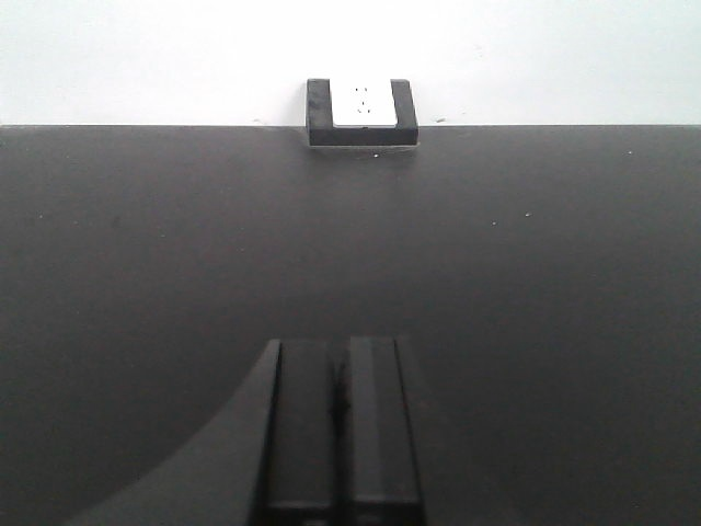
From pixel [196, 401], how far is pixel [495, 231], in inches? Number only.
12.8

From pixel [196, 114], how far is pixel [440, 398], in inches? Number only.
23.0

From pixel [490, 133], how far is pixel [363, 358], in inches? Number only.
29.3

Along the viewing direction, how far away is pixel [495, 231], in inches? Number only.
20.5

Estimate the distance from the camera to pixel [196, 401]. Measure in inches. Number only.
12.5

